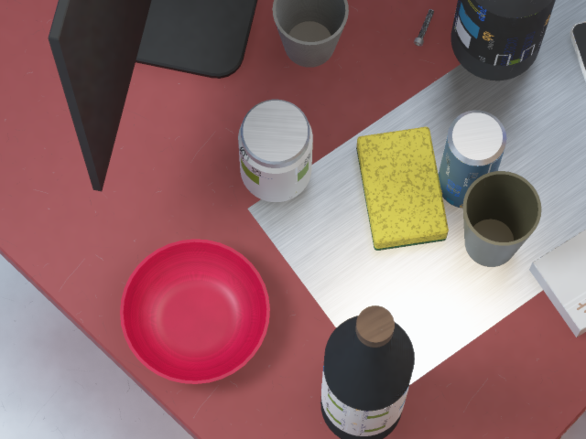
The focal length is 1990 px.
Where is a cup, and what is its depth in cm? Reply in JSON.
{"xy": [499, 217], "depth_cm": 188.2}
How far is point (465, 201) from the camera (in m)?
1.787
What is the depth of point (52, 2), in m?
1.960
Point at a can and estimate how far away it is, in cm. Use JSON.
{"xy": [470, 153], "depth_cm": 177.2}
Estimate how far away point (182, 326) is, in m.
1.858
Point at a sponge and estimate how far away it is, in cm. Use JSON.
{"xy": [402, 188], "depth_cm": 187.4}
